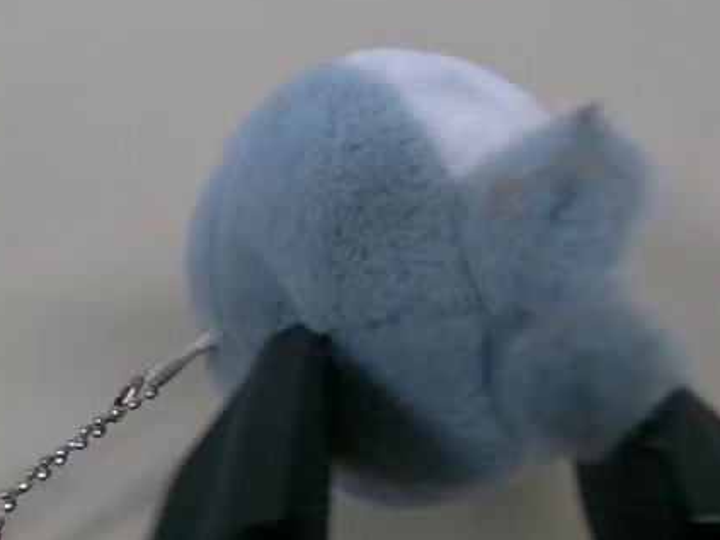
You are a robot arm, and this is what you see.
Question: Find the distance between the surface at [431, 72] and the camera.
Answer: 0.095 m.

Question: whats closer to the camera the surface at [363, 74] or the surface at [623, 418]
Answer: The surface at [623, 418].

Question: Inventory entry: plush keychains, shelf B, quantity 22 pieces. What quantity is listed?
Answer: The listed quantity is 22 pieces.

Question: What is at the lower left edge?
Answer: A metal ball chain

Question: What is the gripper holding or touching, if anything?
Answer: A blue-grey plush item

Question: What's the range from the camera to the fluffy grey-blue pouch seen at [421, 266]?
Answer: 0.078 m.

Question: nearer the camera? the surface at [513, 404] or the surface at [271, 108]
Answer: The surface at [513, 404].

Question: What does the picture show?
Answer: A fuzzy blue-grey and white plush item with a metal ball chain sits between two dark gripper fingers against a plain, pale background.

